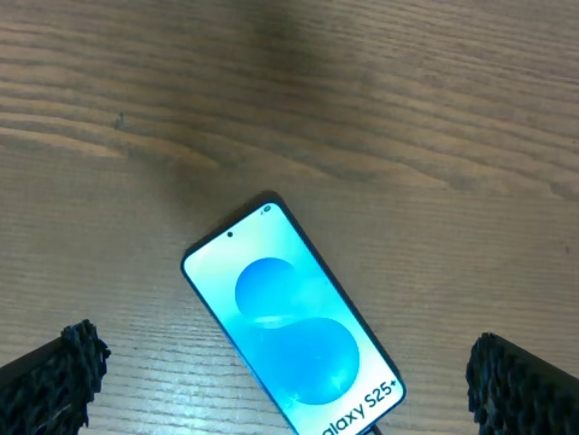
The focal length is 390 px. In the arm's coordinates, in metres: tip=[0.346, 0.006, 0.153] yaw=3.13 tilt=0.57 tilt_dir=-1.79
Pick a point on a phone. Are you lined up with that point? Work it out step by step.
Phone: at (262, 279)
Spot straight below the gripper: (250, 295)
Error right in the picture: about 0.007 m
Error up in the picture: about 0.010 m
Picture right, in the arm's axes = (cos(yaw), sin(yaw)) = (cos(3.13), sin(3.13)) = (-1.000, 0.012)
Picture up, in the arm's axes = (-sin(yaw), cos(yaw)) = (-0.012, -1.000)
Move = error right * picture right + error up * picture up = 0.007 * (-1.000, 0.012) + 0.010 * (-0.012, -1.000) = (-0.007, -0.010) m
New position = tip + move = (0.346, 0.006) + (-0.007, -0.010) = (0.339, -0.004) m
Length of the move = sqrt((-0.007)^2 + (-0.010)^2) = 0.012 m
Lined up (within 0.02 m)? 0.012 < 0.02, so yes
